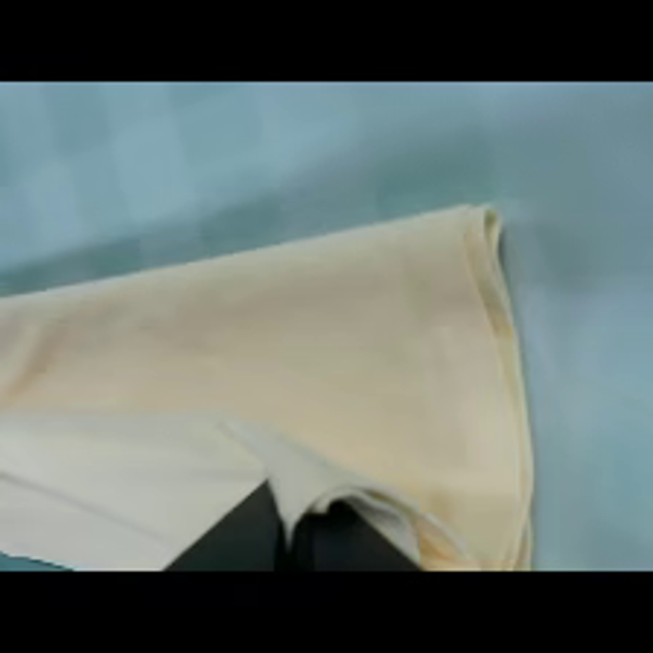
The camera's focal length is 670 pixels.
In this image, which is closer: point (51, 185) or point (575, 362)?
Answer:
point (575, 362)
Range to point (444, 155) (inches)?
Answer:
7.7 inches
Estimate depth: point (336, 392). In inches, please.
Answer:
8.8 inches
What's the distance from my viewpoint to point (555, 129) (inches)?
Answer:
6.9 inches
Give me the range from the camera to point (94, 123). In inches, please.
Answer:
11.4 inches
